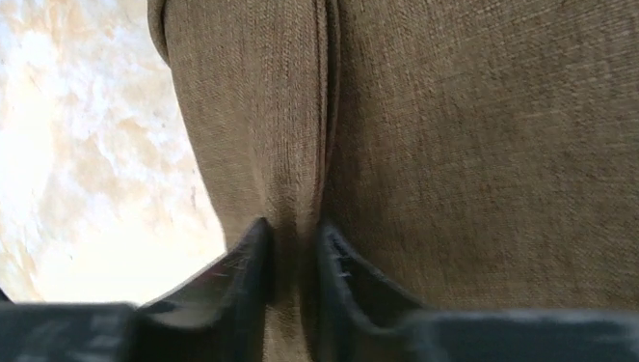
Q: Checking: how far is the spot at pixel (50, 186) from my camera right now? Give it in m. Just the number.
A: 0.246
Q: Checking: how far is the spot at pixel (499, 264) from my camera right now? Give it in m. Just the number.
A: 0.131
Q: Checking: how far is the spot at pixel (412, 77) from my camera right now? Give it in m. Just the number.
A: 0.130
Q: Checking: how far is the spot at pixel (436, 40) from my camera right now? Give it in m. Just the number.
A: 0.124
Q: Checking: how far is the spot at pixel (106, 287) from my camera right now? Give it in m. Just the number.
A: 0.237
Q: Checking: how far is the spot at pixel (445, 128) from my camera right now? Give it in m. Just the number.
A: 0.128
